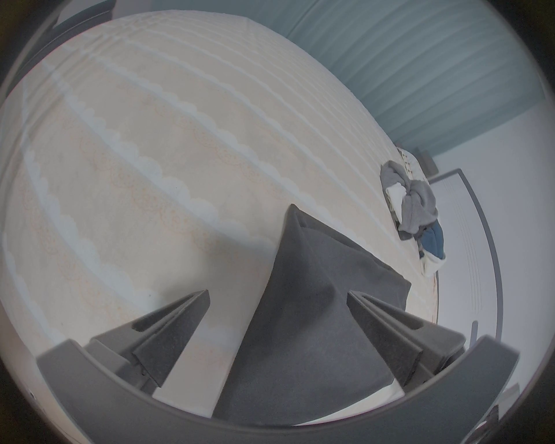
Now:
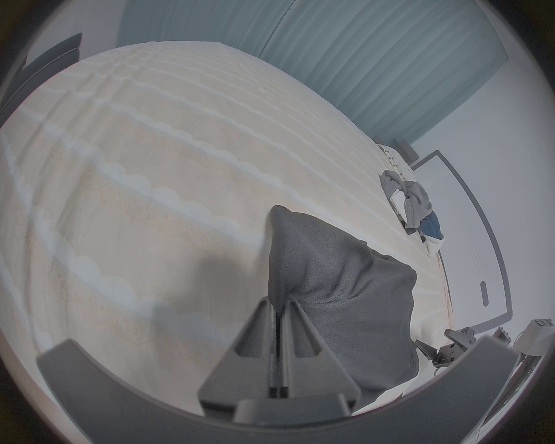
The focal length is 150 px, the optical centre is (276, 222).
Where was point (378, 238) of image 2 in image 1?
[342, 219]
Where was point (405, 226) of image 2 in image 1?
[399, 227]
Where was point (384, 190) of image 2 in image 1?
[382, 180]
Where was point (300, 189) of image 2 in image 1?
[220, 121]
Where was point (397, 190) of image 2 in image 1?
[398, 183]
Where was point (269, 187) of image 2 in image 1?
[177, 112]
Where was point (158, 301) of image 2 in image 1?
moved
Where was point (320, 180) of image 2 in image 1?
[264, 124]
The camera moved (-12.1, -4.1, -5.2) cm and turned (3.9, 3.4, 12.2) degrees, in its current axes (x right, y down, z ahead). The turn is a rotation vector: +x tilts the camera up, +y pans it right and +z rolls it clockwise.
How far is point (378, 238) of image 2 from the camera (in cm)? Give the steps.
In image 1: (342, 219)
Lens distortion: too large to triangulate
Depth: about 25.7 cm
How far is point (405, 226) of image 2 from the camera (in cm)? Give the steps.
In image 1: (399, 227)
Lens distortion: too large to triangulate
Depth: about 39.1 cm
